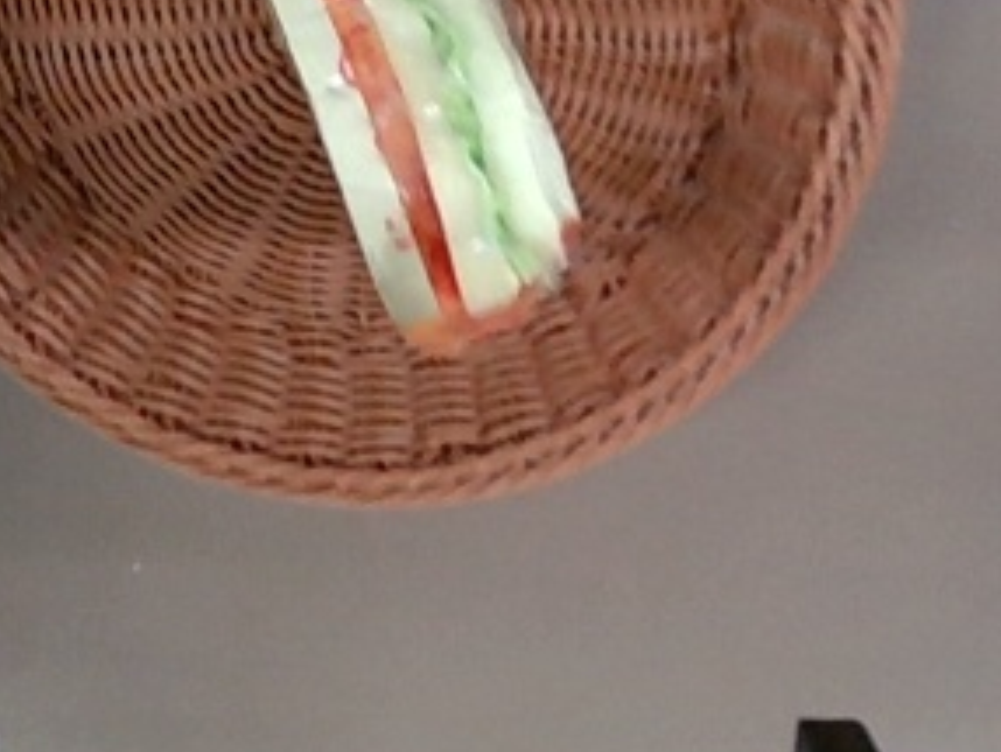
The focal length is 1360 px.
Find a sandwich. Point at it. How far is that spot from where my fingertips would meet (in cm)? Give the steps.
Where the fingertips would meet: at (405, 740), depth ≈ 16.3 cm
Sandwich: at (439, 138), depth ≈ 31.8 cm
Ahead = object depth - fingertip depth = 31.8 - 16.3 = 15.5 cm
Right of the fingertips ≈ -0.4 cm
Down from the fingertips ≈ -9.2 cm
Total distance = √(ahead² + right² + down²) = √(15.5² + (-0.4)² + (-9.2)²) = 18.0 cm
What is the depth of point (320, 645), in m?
0.53
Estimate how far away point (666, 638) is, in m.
0.52
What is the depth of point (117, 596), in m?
0.52
